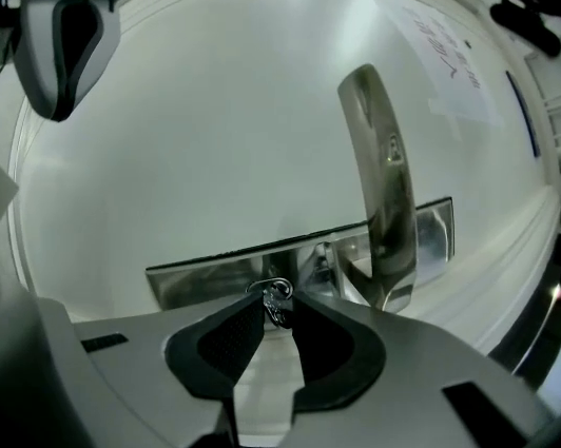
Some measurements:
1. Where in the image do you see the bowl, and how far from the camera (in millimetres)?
This image doesn't seem to have a bowl in it.
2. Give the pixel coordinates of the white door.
column 202, row 104
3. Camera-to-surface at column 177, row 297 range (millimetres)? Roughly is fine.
Approximately 134 millimeters.
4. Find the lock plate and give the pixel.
column 209, row 268
